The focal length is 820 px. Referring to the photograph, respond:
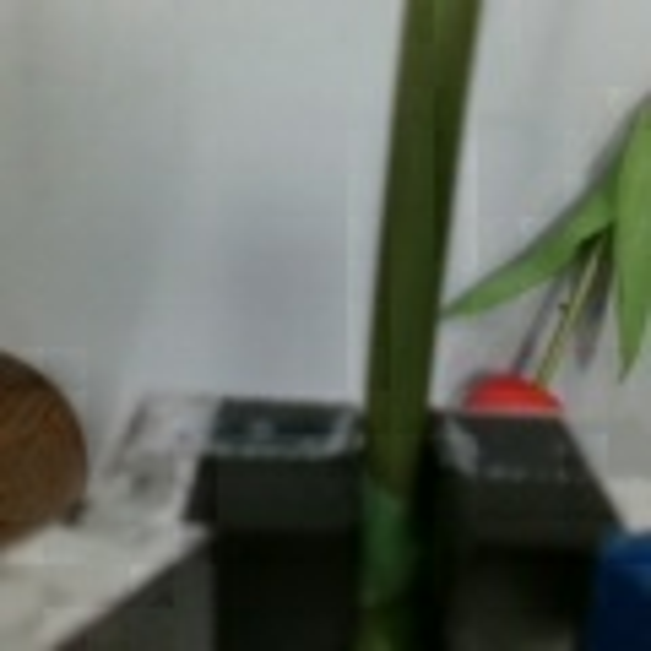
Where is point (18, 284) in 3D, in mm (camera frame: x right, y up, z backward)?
(-115, 23, -287)

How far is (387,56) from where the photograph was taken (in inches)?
10.62

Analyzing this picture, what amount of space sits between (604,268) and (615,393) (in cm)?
4.7

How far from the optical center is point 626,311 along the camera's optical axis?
0.893 ft

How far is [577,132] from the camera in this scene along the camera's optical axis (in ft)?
0.911

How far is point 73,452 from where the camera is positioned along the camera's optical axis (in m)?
0.289

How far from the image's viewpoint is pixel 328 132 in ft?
0.904

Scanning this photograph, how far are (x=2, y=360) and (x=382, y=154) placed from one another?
149 millimetres

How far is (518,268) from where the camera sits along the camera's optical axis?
0.930 ft

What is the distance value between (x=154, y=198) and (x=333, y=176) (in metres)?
0.061

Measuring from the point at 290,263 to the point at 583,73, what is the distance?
115 millimetres

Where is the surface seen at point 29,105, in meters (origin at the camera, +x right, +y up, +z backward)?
(-0.105, 0.080, -0.272)

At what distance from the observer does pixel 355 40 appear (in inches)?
10.55

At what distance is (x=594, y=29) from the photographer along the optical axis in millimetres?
269

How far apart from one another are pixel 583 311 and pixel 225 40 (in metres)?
0.153

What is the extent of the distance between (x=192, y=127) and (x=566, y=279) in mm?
139

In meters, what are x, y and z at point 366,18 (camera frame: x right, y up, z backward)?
(0.005, 0.107, -0.266)

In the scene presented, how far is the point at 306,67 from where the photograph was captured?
27.0 centimetres
